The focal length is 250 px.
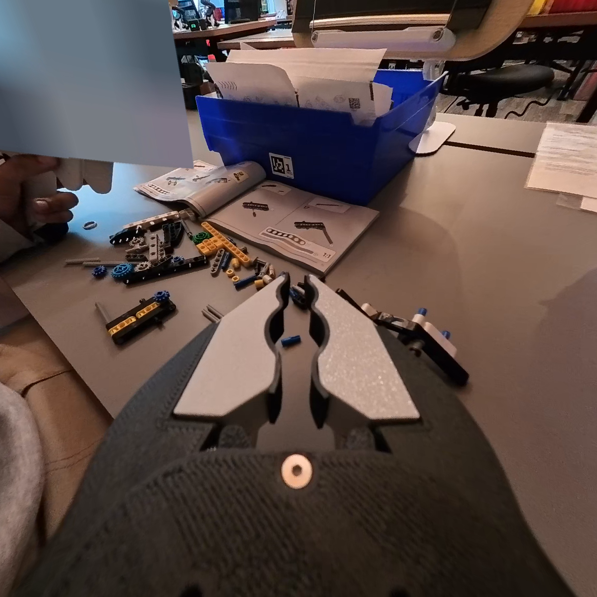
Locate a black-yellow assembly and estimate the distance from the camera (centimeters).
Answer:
(140, 318), 22.1 centimeters

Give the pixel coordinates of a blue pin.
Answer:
(290, 340)

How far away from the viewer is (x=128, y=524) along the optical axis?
0.043 m

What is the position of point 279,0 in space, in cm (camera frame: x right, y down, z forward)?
(-35.6, -574.2, 482.5)

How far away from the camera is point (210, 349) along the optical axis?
0.274 feet

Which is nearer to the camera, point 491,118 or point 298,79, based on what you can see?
point 298,79

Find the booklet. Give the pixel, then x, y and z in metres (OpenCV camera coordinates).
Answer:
(290, 232), at (-0.009, -0.077, 0.293)

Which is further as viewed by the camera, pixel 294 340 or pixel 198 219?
pixel 198 219

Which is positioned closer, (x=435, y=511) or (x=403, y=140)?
(x=435, y=511)

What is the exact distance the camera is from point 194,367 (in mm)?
77

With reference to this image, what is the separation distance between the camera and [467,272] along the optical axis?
24.0cm

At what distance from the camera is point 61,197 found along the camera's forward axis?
305 millimetres

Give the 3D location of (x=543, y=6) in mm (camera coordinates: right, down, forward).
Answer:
(1011, -1205, 1035)

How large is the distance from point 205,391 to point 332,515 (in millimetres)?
42

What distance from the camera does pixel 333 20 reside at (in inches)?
14.55

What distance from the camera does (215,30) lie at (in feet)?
6.069

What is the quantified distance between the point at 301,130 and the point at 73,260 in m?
0.304

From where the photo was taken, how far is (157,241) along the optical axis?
0.996 feet

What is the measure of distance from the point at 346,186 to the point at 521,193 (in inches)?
8.84

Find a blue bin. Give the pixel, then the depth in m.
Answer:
[316,139], 0.292 m

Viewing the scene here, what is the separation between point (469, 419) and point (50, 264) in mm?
412
